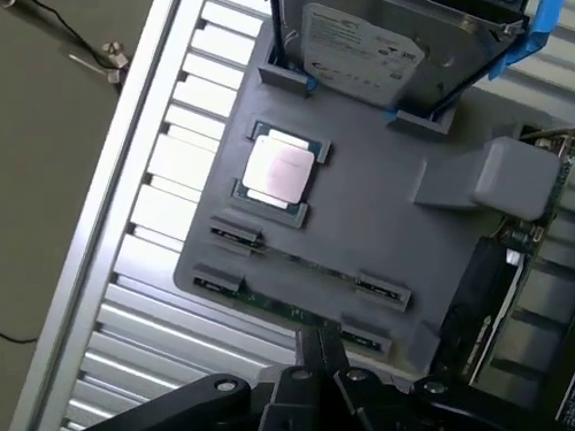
### How far back from the lens is the green expansion card near (513, 233)? (Unit: centimeters) Tell me briefly.
26 centimeters, roughly.

### From the camera, how far is the ram near (285, 307)? (Unit: centimeters) Tell me briefly.
About 32 centimeters from the camera.

### Between pixel (13, 79) and the loose processor chip near (280, 174), which is nearer the lens? Tell me briefly.
That's the loose processor chip near (280, 174).

### Give me the range from the camera to the grey holder near (375, 226). (Unit: centimeters) Tell me briefly.
Roughly 32 centimeters.

